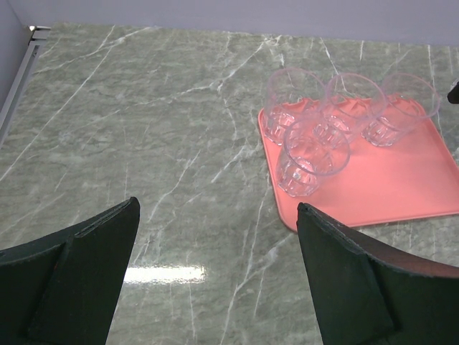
(1) How far ahead of the fingertips, along the gripper's axis, is the tray at column 401, row 187?
Solution: 0.181 m
(2) Relative to where the hand is now, is the tray at column 401, row 187 left or right?
Solution: right
